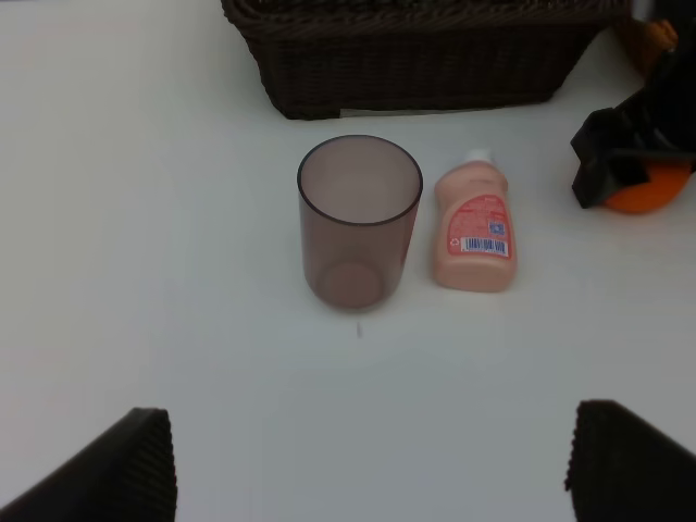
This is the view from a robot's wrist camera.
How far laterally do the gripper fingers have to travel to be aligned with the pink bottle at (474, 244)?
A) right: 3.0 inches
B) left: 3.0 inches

A)

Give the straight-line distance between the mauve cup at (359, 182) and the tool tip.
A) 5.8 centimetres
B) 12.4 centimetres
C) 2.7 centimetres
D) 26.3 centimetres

D)

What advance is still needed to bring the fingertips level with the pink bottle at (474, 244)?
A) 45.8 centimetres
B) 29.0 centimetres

B)

